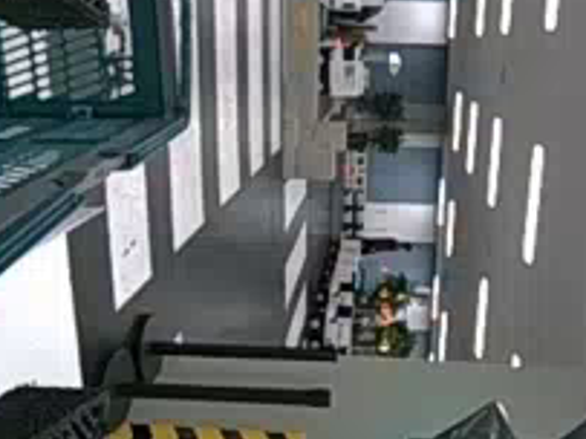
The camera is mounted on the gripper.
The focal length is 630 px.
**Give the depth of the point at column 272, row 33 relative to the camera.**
In this image, the depth of the point at column 272, row 33 is roughly 5.840 m.

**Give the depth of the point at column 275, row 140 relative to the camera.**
In this image, the depth of the point at column 275, row 140 is roughly 6.203 m.

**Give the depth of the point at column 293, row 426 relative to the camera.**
In this image, the depth of the point at column 293, row 426 is roughly 2.629 m.

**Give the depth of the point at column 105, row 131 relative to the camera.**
In this image, the depth of the point at column 105, row 131 is roughly 0.454 m.

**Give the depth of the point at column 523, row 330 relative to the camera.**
In this image, the depth of the point at column 523, row 330 is roughly 6.527 m.

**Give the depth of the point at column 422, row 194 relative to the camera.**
In this image, the depth of the point at column 422, row 194 is roughly 11.182 m.

